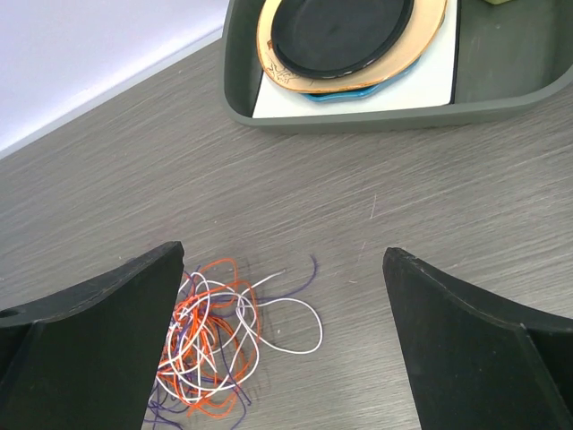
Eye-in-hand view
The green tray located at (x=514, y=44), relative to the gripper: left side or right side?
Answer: right
